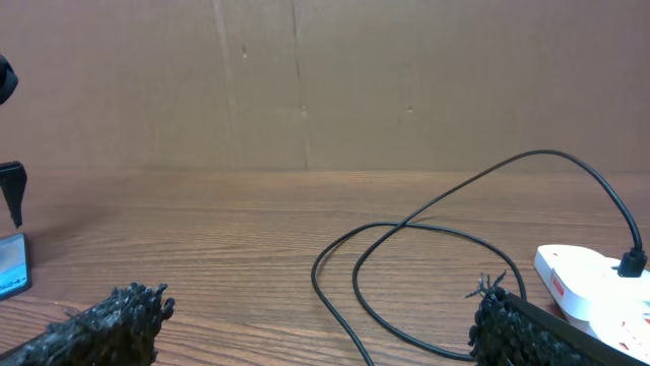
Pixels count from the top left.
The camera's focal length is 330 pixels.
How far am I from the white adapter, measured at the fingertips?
Roughly 28.0 cm.
